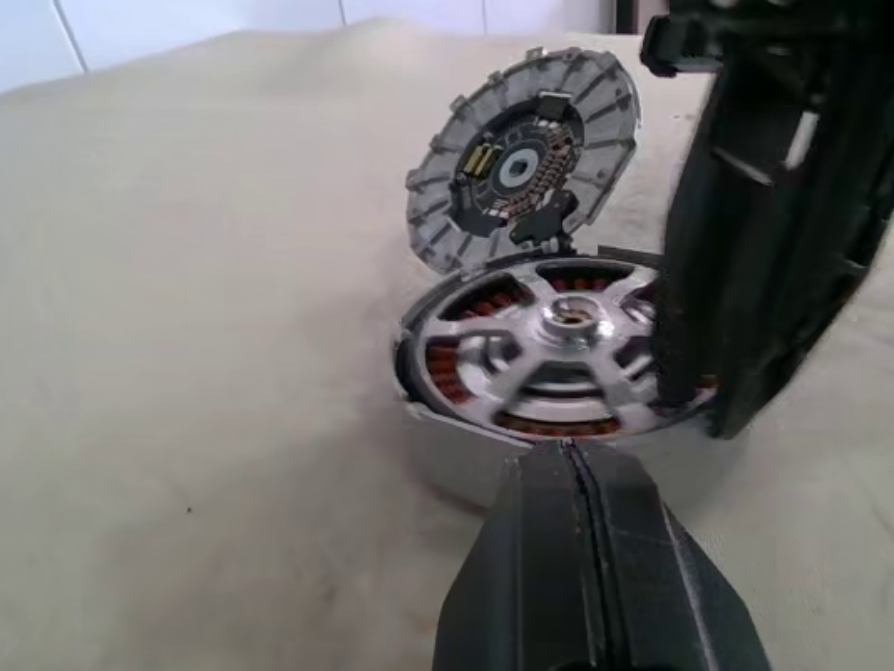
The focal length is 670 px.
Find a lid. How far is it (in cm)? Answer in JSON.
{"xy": [526, 163], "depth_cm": 20.4}
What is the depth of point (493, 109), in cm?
20.2
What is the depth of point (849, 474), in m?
0.160
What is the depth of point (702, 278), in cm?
13.8
